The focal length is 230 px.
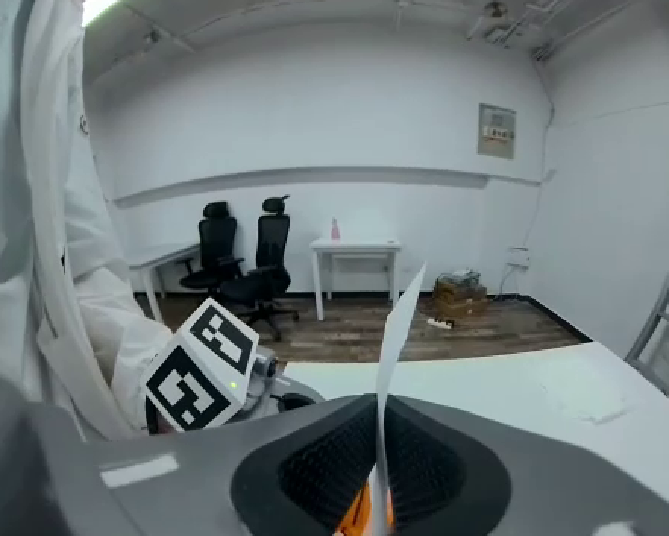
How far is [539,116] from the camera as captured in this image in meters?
1.46

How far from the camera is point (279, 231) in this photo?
1.89 m

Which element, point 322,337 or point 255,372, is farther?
point 322,337

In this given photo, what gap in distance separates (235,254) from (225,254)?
0.520ft

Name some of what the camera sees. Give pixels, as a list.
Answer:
- thin sheet (392, 349)

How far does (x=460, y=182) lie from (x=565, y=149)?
108.4 centimetres

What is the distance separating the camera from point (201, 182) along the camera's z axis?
7.700ft

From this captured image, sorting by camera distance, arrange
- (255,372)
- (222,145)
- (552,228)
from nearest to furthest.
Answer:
1. (255,372)
2. (552,228)
3. (222,145)

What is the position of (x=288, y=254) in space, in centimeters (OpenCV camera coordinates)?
(-47.7, -14.4, 242.3)

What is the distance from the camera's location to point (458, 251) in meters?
2.09

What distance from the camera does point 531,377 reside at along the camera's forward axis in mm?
328

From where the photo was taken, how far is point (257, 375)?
0.19m

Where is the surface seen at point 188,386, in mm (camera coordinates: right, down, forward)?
(-104, 78, 138)

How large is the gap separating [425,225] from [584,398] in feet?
6.66

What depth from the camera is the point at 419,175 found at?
196.8cm

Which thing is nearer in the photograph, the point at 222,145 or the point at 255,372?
the point at 255,372

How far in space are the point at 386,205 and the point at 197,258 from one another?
7.177 ft

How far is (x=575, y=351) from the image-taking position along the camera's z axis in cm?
34.5
